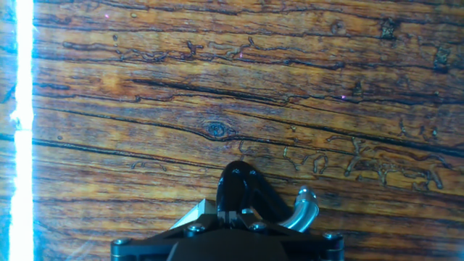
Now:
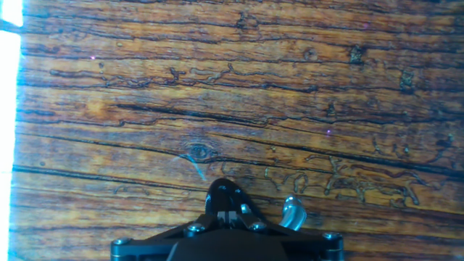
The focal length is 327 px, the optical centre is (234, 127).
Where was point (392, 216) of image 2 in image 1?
[413, 199]
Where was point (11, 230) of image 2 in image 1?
[34, 200]
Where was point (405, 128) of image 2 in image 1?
[435, 110]
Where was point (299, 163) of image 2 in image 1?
[320, 144]
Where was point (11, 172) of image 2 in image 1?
[31, 146]
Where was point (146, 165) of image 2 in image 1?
[163, 142]
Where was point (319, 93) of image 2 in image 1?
[345, 71]
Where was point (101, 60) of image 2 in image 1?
[114, 32]
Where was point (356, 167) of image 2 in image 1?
[379, 149]
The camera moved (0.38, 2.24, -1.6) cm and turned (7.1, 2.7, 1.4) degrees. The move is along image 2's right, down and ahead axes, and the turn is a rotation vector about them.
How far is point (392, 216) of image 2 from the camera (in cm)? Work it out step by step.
Match in image 1: (413, 199)
Lens distortion: small
Corrected for the turn = (413, 199) rotated by (-7.1, -2.7, -1.4) degrees = (401, 236)
Shift in y = 236 − 216 = 20 px
Pixels from centre = 236 − 127 = 109 px
Depth = (focal length × move down − pixels from centre × move ahead) ÷ shift = (327 × 2.24 − 109 × (-1.6)) ÷ 20 = (732.48 − (-174.4)) ÷ 20 = 906.88 ÷ 20 = 45.3 cm
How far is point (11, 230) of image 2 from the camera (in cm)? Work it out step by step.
Match in image 1: (34, 200)
Lens distortion: small
Corrected for the turn = (34, 200) rotated by (-7.1, -2.7, -1.4) degrees = (6, 253)
Shift in y = 253 − 230 = 23 px
Pixels from centre = 253 − 127 = 126 px
Depth = (focal length × move down − pixels from centre × move ahead) ÷ shift = (327 × 2.24 − 126 × (-1.6)) ÷ 23 = (732.48 − (-201.6)) ÷ 23 = 934.08 ÷ 23 = 40.6 cm
